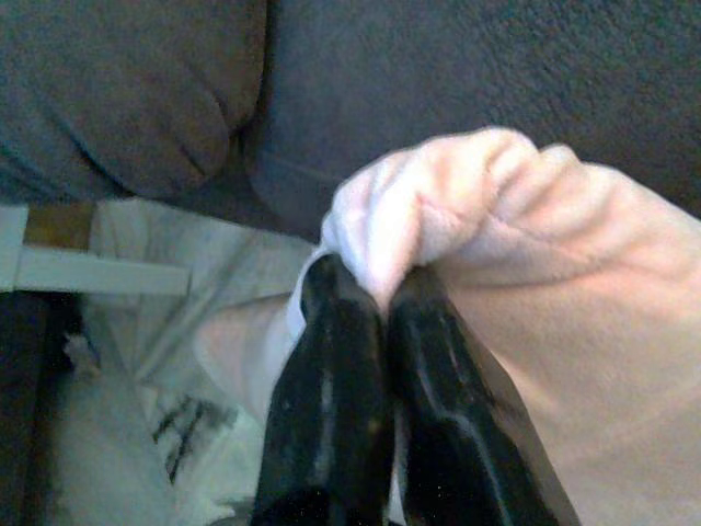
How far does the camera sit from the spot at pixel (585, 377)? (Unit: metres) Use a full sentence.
The spot at pixel (585, 377) is at a depth of 0.102 m.
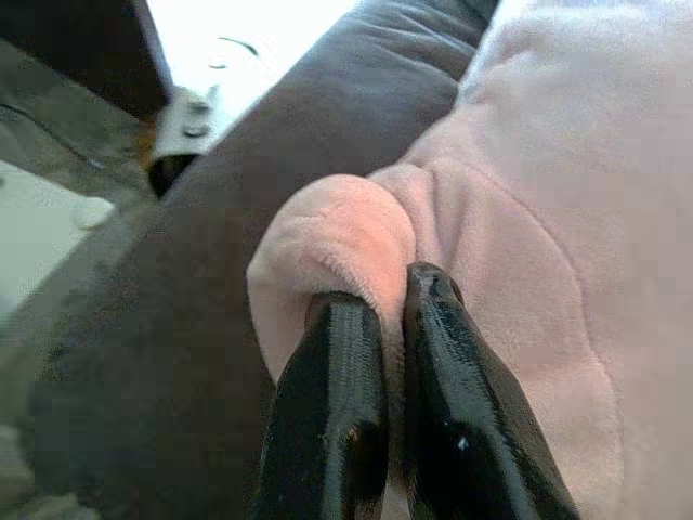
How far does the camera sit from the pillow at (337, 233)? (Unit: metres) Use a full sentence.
The pillow at (337, 233) is at a depth of 0.085 m.
